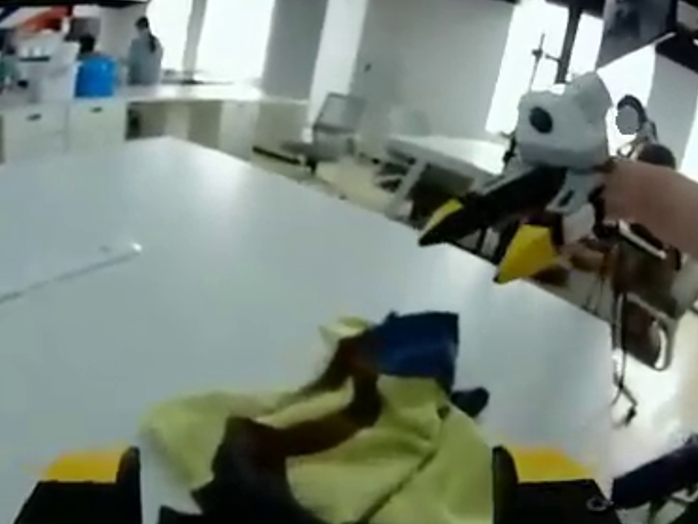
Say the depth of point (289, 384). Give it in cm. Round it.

31 cm

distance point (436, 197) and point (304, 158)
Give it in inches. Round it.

50 in

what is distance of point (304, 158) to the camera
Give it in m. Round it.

3.24 m

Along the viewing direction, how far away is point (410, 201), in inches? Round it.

95 in

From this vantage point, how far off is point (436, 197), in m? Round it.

2.52 m

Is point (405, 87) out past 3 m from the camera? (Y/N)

Y

